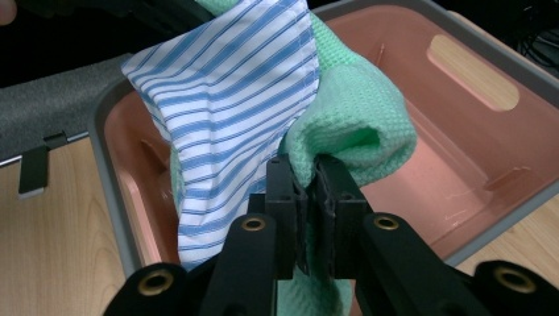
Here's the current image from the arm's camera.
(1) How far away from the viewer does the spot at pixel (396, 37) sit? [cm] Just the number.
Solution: 26.7
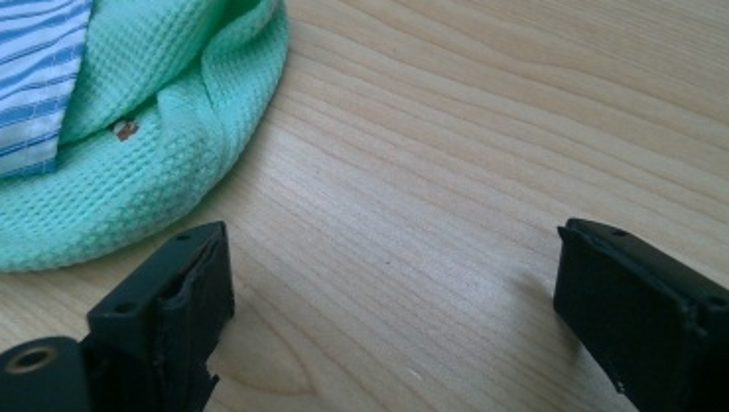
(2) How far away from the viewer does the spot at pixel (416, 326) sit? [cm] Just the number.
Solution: 10.3
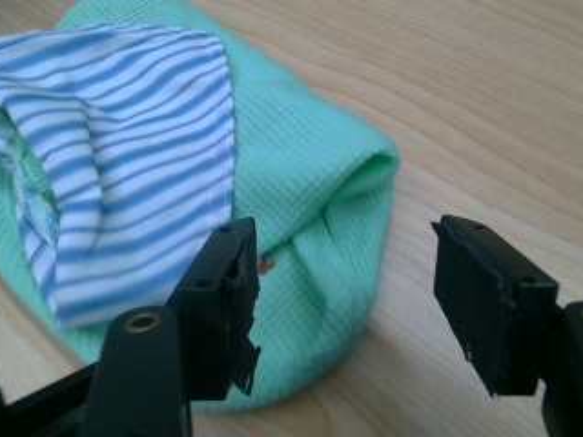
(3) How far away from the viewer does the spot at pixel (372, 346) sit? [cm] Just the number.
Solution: 12.6
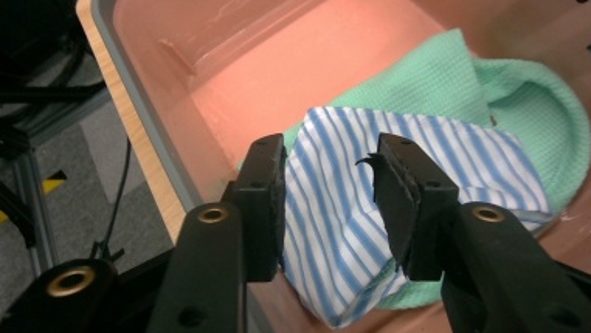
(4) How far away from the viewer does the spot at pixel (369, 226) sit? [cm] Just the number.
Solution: 16.0
